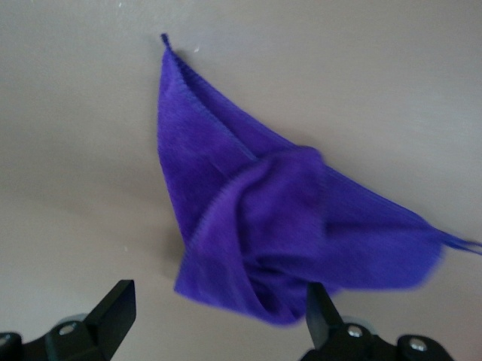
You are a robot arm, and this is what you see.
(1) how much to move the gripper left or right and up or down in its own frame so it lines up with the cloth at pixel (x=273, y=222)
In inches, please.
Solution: right 1.4, up 0.9
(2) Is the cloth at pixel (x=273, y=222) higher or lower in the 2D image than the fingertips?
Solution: higher
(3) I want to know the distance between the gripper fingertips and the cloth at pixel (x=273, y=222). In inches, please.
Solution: 2.8
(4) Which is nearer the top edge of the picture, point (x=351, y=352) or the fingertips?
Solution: the fingertips
